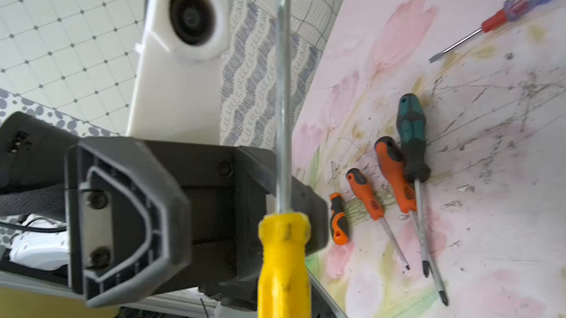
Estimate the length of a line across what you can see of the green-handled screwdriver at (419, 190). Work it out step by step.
Real span ≈ 19.6 cm
Endpoints: (407, 94), (429, 269)
Apparent span = √((429 - 407)² + (269 - 94)²) = 176 px
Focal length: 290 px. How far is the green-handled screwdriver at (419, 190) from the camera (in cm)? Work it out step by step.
Depth = focal length · real span / apparent span = 290 · 19.6 / 176 = 32.3 cm
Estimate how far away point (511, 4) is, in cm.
28.4
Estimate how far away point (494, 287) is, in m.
0.246
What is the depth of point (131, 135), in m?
0.152
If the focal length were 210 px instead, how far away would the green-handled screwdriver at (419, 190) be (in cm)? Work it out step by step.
Depth = focal length · real span / apparent span = 210 · 19.6 / 176 = 23.4 cm
